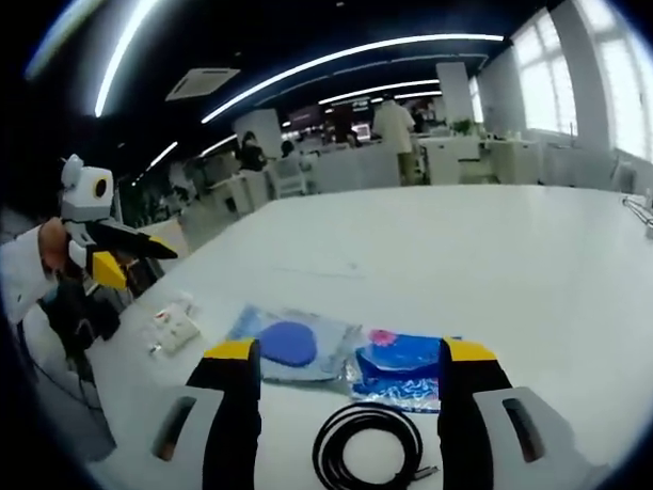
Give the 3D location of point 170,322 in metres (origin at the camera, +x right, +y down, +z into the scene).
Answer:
(-0.304, 0.150, 0.339)

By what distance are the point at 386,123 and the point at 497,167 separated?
216.4cm

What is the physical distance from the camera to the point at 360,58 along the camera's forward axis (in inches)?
138.78

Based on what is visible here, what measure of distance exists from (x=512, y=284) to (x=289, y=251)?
53.4 centimetres

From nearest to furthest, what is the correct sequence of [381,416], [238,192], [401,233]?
[381,416]
[401,233]
[238,192]

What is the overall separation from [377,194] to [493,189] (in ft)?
1.56

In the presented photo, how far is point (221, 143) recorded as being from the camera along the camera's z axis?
15.758 feet

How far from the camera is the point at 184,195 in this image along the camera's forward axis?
178.96 inches

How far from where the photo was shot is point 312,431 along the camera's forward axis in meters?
0.19

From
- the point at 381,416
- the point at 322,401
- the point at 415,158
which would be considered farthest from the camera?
the point at 415,158

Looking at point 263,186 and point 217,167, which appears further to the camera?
point 217,167

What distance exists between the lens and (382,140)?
2427 millimetres

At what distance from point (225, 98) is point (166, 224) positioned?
348.8cm

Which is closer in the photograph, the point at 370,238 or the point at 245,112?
the point at 370,238

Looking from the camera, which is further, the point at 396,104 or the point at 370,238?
the point at 396,104

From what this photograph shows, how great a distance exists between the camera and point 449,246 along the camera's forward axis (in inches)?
17.27

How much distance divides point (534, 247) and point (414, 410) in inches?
16.62

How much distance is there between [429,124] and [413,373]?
5683mm

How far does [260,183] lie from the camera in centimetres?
366.2

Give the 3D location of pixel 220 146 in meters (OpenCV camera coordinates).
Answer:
(-2.695, -2.413, 4.813)

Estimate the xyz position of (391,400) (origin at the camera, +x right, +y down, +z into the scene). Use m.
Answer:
(0.067, 0.174, 0.199)

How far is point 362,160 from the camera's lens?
3.706 feet

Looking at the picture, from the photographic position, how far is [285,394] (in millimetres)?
244
